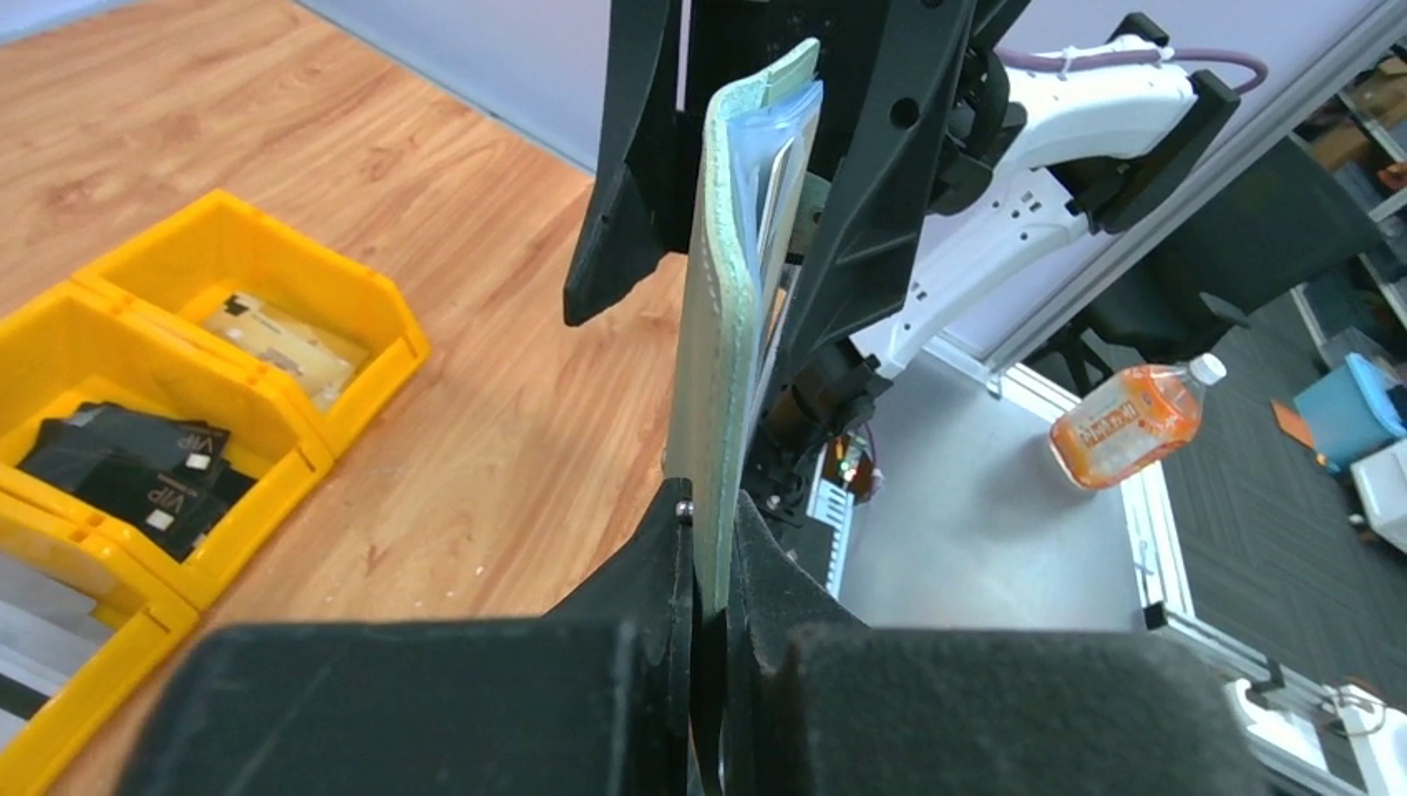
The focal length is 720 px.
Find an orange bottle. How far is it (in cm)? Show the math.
Pixel: (1135, 418)
Opposite edges: (1116, 374), (1167, 456)
Apparent size = √((1167 - 1116)² + (456 - 374)²) = 97 px
Real size ≈ 10.7 cm
Depth = focal length · real size / apparent size = 720 · 10.7 / 97 = 79.4 cm
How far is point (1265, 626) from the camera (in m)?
2.350
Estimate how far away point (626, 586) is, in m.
0.090
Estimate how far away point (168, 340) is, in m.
0.431
